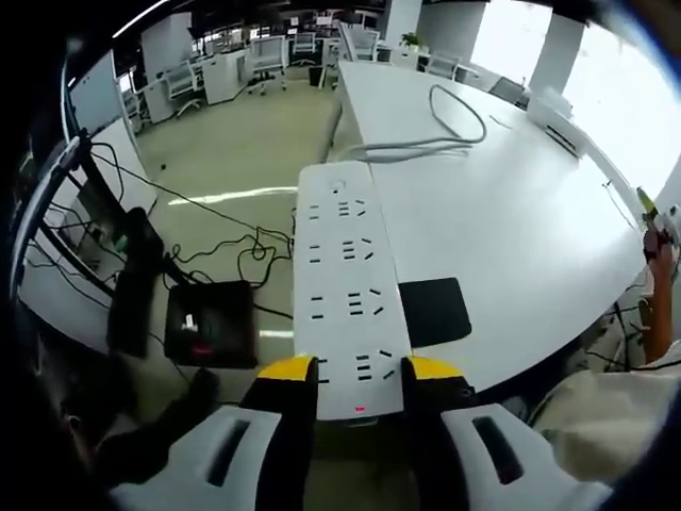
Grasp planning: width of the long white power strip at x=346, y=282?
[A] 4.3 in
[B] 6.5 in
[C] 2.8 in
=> C
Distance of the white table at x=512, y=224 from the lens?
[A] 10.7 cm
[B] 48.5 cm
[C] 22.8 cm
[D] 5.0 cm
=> C
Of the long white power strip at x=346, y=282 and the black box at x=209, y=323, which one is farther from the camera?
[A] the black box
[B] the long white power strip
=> A
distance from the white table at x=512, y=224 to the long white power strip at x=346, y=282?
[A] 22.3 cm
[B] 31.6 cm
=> A
